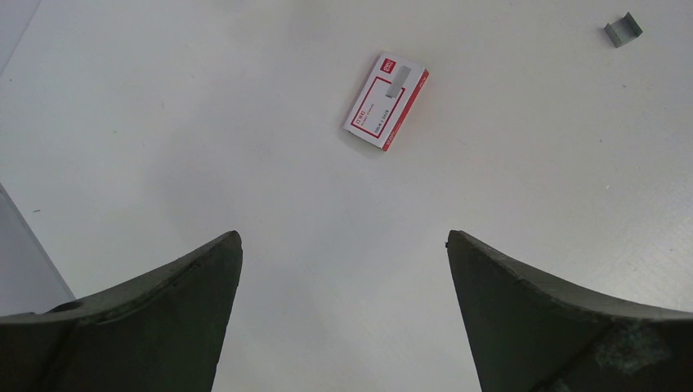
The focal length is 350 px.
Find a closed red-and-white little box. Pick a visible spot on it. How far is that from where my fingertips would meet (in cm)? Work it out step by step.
Where the fingertips would meet: pixel (344, 240), depth ≈ 14.9 cm
Closed red-and-white little box: pixel (386, 101), depth ≈ 27.7 cm
Forward = object depth − fingertip depth = 27.7 − 14.9 = 12.8 cm
Right of the fingertips ≈ 3.1 cm
Down from the fingertips ≈ -9.4 cm
Total distance = √(forward² + right² + down²) = √(12.8² + 3.1² + (-9.4)²) = 16.2 cm
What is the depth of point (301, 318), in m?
0.297
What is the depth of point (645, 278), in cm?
22.0
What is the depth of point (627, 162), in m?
0.226
